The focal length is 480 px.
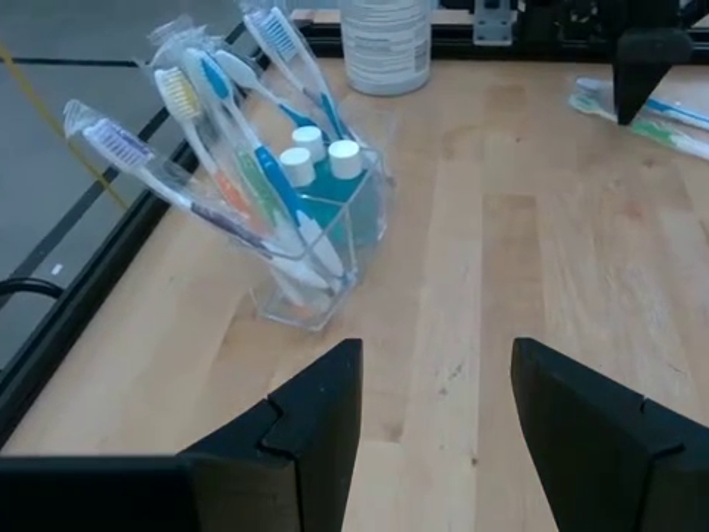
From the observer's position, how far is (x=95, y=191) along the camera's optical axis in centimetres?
200.1

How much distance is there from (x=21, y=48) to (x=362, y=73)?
3408mm

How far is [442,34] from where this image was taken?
0.655 metres

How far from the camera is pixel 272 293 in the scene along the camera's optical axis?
1.273 ft

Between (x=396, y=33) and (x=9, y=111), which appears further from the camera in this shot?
(x=9, y=111)

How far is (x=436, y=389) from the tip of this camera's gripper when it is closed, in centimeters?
22.0

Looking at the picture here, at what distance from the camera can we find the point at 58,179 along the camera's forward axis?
2088 mm

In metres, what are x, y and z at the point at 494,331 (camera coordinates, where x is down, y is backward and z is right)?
(0.048, -0.341, 0.102)

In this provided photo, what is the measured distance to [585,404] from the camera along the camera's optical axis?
69mm

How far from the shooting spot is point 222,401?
0.328 meters

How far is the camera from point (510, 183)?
1.481ft

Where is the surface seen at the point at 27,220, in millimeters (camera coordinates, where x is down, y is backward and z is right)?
(-172, -1919, -1250)

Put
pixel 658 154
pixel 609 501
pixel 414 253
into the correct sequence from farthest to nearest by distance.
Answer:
pixel 658 154 → pixel 414 253 → pixel 609 501

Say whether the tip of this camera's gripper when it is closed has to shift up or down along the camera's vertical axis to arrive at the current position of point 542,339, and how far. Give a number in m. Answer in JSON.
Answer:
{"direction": "down", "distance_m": 0.032}

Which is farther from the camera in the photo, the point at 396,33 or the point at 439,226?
the point at 396,33

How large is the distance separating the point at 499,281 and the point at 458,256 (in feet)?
0.137

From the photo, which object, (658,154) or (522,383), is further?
(658,154)

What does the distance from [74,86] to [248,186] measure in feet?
9.393

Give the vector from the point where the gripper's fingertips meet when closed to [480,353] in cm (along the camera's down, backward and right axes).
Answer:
(4.2, -22.2, 7.0)

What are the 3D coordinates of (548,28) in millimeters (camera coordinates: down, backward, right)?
(-309, -604, 253)

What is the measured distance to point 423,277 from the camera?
15.13 inches

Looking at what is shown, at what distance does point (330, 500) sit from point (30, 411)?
1.139ft

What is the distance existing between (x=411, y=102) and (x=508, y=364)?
0.365m

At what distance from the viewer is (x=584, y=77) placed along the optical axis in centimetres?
57.5

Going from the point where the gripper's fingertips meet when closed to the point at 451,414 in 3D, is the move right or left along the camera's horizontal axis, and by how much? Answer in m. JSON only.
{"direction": "right", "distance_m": 0.044}

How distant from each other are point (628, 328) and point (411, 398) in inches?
6.55

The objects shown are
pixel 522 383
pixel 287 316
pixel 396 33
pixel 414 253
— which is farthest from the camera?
pixel 396 33
